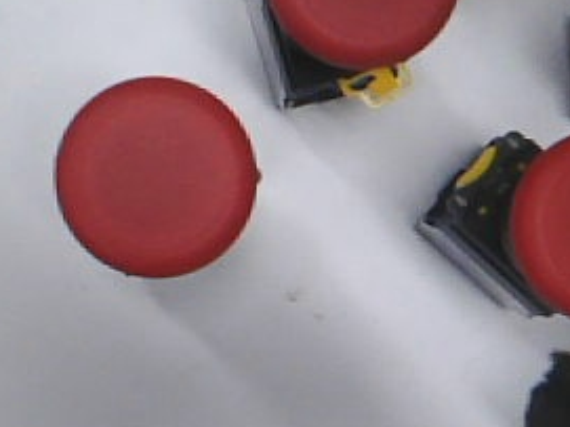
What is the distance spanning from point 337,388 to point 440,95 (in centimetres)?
8.3

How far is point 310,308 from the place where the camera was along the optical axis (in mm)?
273

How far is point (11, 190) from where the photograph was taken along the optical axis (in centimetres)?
26.5

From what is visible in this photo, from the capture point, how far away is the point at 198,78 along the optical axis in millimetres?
271

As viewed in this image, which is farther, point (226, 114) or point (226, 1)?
point (226, 1)

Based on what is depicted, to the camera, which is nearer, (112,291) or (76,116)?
(76,116)

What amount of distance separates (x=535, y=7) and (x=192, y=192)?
0.432ft

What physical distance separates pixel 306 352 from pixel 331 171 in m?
0.048

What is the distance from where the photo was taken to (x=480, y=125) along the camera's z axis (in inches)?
10.97

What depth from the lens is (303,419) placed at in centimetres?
27.2

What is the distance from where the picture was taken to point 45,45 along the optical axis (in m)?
0.266

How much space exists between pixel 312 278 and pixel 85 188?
95mm

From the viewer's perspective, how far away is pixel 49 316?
26.5cm

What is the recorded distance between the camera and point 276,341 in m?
0.272

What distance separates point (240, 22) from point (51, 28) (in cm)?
5.0

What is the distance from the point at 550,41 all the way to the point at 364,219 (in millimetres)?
70

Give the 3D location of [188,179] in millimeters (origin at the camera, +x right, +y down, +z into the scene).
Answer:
(-18, -6, 194)

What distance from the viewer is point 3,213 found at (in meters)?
0.264

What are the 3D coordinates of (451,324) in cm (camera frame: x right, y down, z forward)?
(4.4, 3.0, 27.7)

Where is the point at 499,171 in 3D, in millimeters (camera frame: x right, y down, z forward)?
(49, -10, 238)
